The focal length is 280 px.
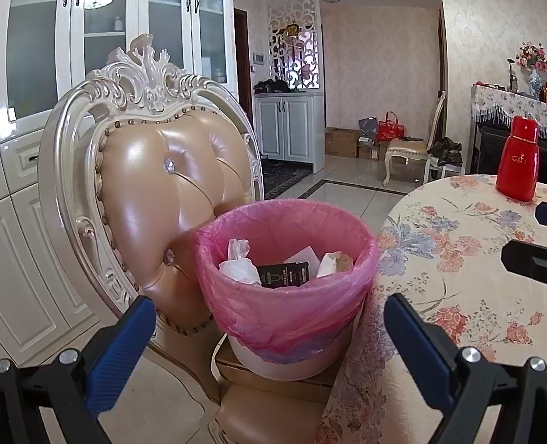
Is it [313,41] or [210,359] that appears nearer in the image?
[210,359]

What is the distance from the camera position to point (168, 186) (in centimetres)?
36.0

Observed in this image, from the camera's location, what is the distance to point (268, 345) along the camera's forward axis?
0.303 meters

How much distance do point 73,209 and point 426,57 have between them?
167.90 inches

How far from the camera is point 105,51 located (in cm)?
93.4

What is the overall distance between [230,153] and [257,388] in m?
0.457

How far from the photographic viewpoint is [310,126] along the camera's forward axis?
122.79 inches

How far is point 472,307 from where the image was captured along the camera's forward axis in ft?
0.873

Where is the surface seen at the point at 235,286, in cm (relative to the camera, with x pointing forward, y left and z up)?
(28.6, 4.0, -6.9)

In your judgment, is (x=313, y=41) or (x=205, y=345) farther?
(x=313, y=41)

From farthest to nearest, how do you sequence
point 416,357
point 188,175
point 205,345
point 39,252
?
point 39,252 → point 205,345 → point 188,175 → point 416,357

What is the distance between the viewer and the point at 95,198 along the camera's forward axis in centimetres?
26.7

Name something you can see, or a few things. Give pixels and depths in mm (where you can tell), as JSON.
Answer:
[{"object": "red flask", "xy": [517, 158]}, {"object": "black packet", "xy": [284, 274], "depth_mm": 398}, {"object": "ornate chair", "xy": [168, 184], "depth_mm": 359}, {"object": "floral cloth", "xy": [486, 311], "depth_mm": 255}, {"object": "pink bag", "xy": [289, 297], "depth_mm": 274}]

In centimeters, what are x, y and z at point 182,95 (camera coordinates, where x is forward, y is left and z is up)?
(47.9, 17.6, 24.7)

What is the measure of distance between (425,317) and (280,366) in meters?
0.215

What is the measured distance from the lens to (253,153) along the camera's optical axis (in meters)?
0.669

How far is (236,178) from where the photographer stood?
53.1cm

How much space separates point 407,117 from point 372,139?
0.656m
